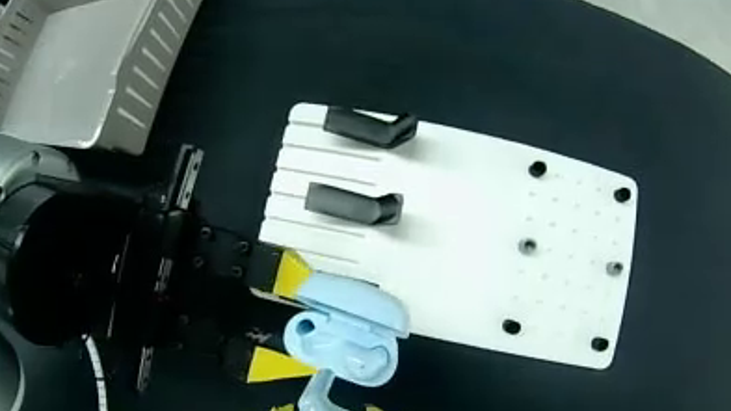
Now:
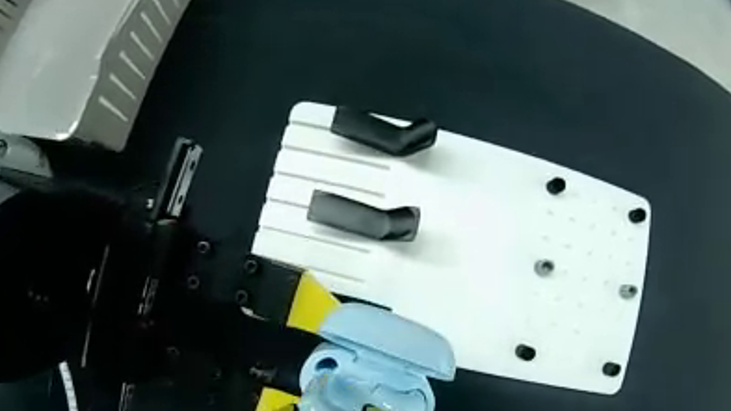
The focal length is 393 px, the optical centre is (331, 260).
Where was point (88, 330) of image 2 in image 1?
[113, 306]
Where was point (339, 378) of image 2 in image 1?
[316, 338]
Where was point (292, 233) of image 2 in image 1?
[295, 221]
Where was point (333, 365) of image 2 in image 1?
[311, 327]
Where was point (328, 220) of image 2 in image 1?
[323, 208]
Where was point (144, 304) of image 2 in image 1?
[160, 282]
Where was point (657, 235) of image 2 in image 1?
[645, 214]
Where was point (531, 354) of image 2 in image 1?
[516, 328]
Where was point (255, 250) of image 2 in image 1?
[262, 237]
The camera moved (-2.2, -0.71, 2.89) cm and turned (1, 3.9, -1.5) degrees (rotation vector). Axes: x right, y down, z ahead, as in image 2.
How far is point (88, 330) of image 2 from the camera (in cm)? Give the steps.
Match in image 1: (113, 306)
Lens distortion: too large to triangulate
Depth ≈ 14.0 cm
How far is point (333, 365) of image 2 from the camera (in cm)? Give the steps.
Match in image 1: (311, 327)
Lens distortion: small
With the camera's turn undone = (311, 327) rotated by (-1, -3.9, 1.5) degrees = (282, 334)
Shift in x = 282 − 333 = -51 px
Pixels from centre = 282 − 331 = -49 px
Depth = (focal length × move right − pixels from centre × move ahead) ÷ shift = (393 × (-2.2) − (-49) × 2.89) ÷ (-51) = (-864.6 − (-141.61)) ÷ (-51) = -722.99 ÷ (-51) = 14.2 cm
